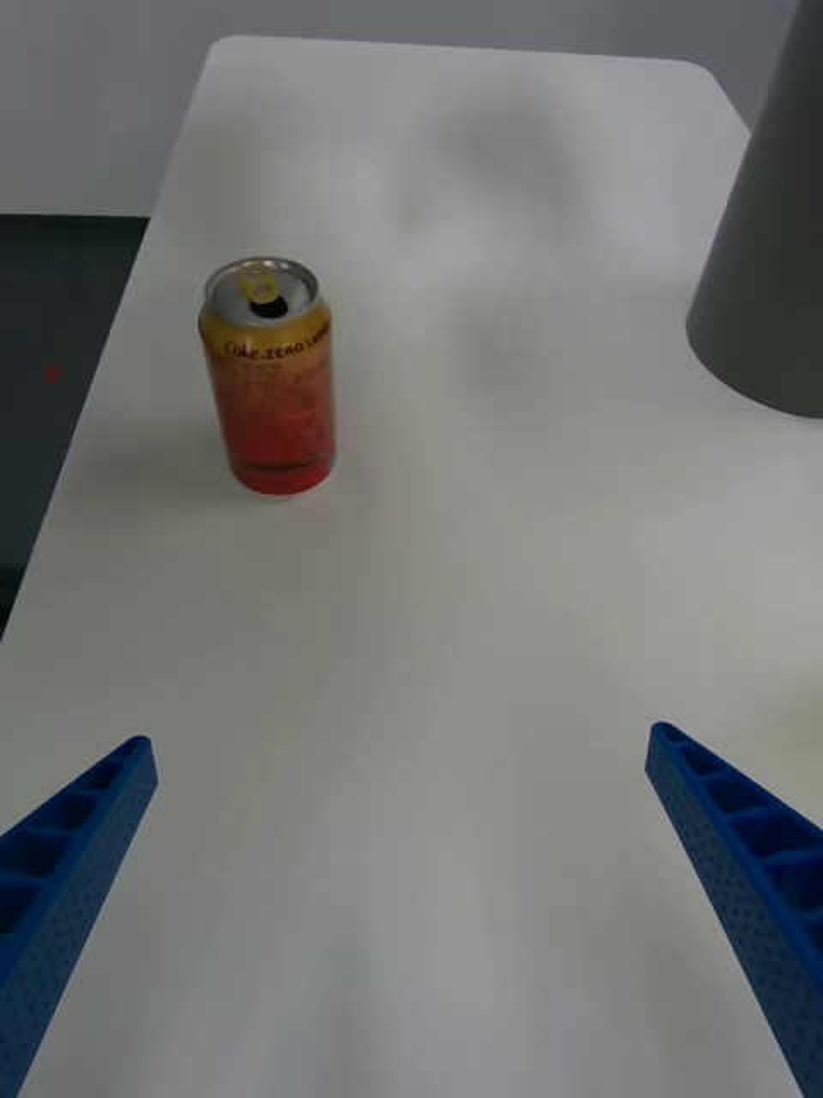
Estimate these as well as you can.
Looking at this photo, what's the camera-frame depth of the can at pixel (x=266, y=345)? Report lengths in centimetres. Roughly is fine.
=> 31
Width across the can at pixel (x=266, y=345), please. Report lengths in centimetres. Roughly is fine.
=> 6
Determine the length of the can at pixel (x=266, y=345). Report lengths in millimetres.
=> 127
